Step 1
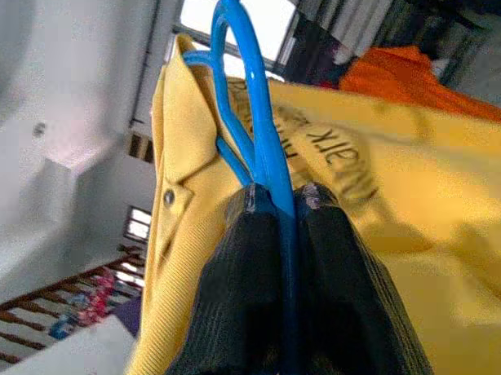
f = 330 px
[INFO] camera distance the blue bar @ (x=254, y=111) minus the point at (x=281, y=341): 3 centimeters.
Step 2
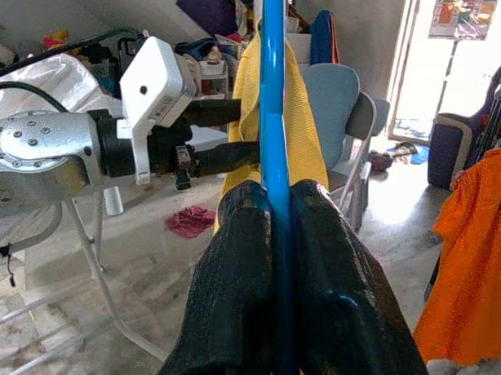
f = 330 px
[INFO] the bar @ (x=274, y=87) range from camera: 11 centimeters.
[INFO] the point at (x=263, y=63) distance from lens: 11 centimeters.
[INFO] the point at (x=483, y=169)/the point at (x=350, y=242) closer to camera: The point at (x=350, y=242).
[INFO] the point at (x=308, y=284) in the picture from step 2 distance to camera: 6 centimeters.
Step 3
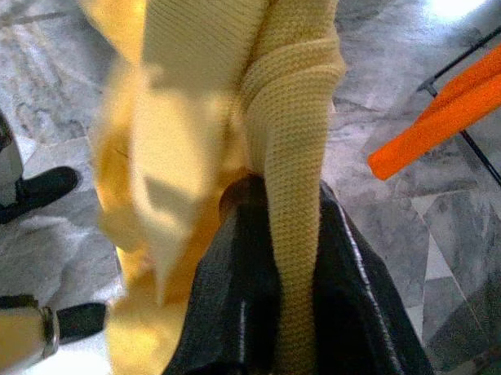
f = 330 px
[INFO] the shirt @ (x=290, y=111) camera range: 6 centimeters.
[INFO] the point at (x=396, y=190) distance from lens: 95 centimeters.
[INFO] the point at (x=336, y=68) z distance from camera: 6 centimeters.
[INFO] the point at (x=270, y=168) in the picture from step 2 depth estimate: 10 centimeters.
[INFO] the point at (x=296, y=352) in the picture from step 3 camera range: 6 centimeters.
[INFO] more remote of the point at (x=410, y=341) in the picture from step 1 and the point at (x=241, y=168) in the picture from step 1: The point at (x=241, y=168) in the picture from step 1.
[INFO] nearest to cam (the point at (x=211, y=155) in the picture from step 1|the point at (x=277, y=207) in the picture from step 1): The point at (x=277, y=207) in the picture from step 1.
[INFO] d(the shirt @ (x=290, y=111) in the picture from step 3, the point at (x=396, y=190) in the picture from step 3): 98 centimeters.
